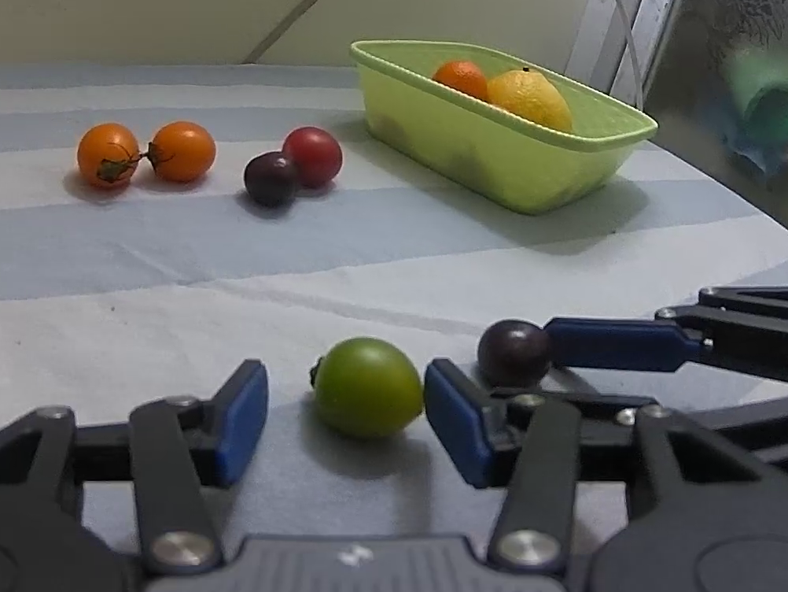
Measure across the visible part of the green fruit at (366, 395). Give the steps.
True size ≈ 2.8 cm
Opposite edges: (364, 336), (369, 440)
Size in pixels = √((369 − 364)² + (440 − 336)²) = 104 px
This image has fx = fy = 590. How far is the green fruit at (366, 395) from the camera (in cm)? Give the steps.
Depth = focal length × true size / size in pixels = 590 × 2.8 / 104 = 15.9 cm
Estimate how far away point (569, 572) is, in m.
0.055
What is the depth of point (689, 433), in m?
0.083
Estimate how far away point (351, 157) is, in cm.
32.8
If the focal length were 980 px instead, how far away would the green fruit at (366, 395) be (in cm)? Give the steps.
Depth = focal length × true size / size in pixels = 980 × 2.8 / 104 = 26.4 cm
